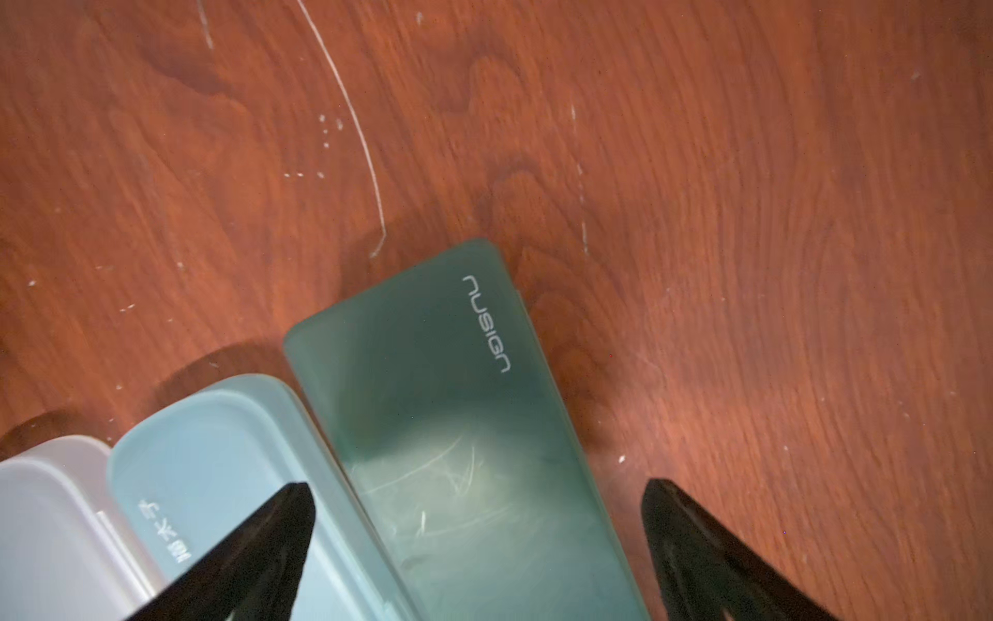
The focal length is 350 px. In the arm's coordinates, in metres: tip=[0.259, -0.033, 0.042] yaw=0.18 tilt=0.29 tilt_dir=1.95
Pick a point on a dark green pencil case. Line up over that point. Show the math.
Dark green pencil case: at (455, 418)
Spot straight below the gripper: (489, 499)
Offset right in the image ≈ -0.010 m
Offset up in the image ≈ 0.022 m
Image right, in the arm's axes = (cos(yaw), sin(yaw)) = (cos(0.18), sin(0.18)) = (0.984, 0.179)
Image up, in the arm's axes = (-sin(yaw), cos(yaw)) = (-0.179, 0.984)
Move = offset right × image right + offset up × image up = -0.010 × (0.984, 0.179) + 0.022 × (-0.179, 0.984) = (-0.014, 0.020) m
Target = tip + move = (0.259, -0.033) + (-0.014, 0.020) = (0.245, -0.013) m
Length of the move = √((-0.014)² + 0.020²) = 0.024 m
Already lined up (within 0.02 m)? 0.024 ≥ 0.02, so no
